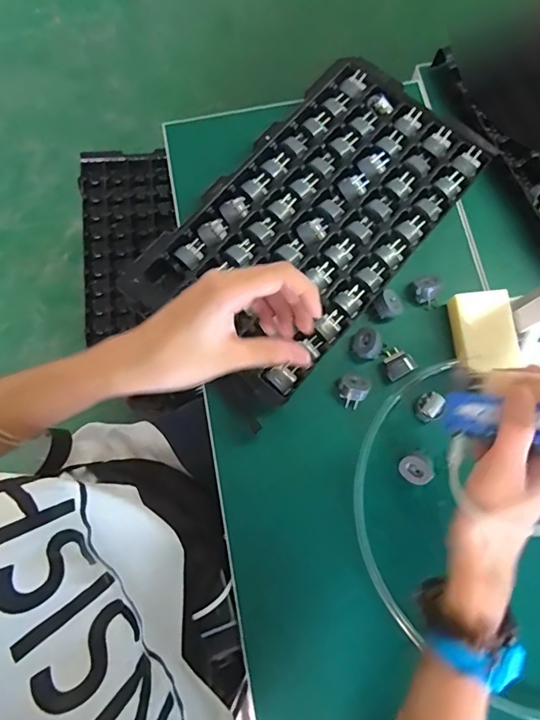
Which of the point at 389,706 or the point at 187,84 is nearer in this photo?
the point at 389,706

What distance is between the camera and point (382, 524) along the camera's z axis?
1.389 ft

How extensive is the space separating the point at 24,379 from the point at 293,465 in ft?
0.795

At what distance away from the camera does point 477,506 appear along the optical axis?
11.05 inches

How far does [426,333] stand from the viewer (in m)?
0.465

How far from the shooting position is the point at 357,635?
1.286ft

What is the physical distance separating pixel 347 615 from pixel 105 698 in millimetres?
226

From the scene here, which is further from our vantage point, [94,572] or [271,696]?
[271,696]

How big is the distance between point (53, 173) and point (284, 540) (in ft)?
4.560

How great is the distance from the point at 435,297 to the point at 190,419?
308 mm

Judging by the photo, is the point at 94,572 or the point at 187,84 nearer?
the point at 94,572

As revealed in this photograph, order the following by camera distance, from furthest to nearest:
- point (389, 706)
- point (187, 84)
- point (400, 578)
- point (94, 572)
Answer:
point (187, 84) > point (400, 578) > point (389, 706) > point (94, 572)

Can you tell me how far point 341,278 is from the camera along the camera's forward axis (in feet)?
1.458

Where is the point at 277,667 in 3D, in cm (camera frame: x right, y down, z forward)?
(0.7, 26.5, 41.3)

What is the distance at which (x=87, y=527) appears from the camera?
1.016 ft

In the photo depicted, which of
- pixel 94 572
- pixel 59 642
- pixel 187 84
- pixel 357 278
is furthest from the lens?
pixel 187 84

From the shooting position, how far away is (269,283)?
28.6 cm

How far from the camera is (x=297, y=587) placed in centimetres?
42.2

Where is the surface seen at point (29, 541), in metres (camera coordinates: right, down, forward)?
(-0.126, 0.095, 0.250)

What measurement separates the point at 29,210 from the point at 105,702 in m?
1.443

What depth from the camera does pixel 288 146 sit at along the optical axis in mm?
479

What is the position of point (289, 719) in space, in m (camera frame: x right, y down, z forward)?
(0.017, 0.297, 0.397)

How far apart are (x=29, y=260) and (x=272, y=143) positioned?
111.2cm
